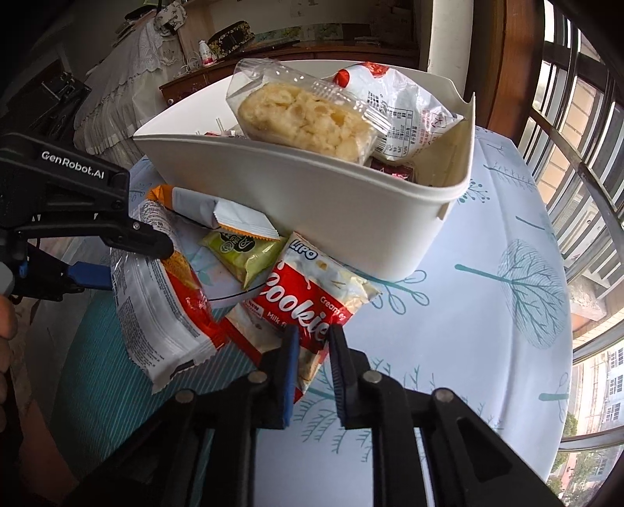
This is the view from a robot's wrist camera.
So how far away from us is the worktop at x=468, y=332 in this picture?
Answer: 5.3 in
Estimate the distance between the camera and pixel x=132, y=256.
Answer: 5.3 in
How far apart, point to point, are the white bin at x=312, y=211 and the worktop at x=468, y=332?
Answer: 5.1 in
Distance of pixel x=427, y=106 from the lens?
Answer: 4.4 in
At what distance from the camera does the red cookie packet at x=312, y=296 appear?
Answer: 5.4 in
Depth reading at the white bin at x=312, y=211?
Answer: 5.2 in
Depth reading at pixel x=231, y=337?
Answer: 5.6 in
Of pixel x=186, y=350 and pixel x=461, y=316, which has the smaller depth?
Answer: pixel x=186, y=350
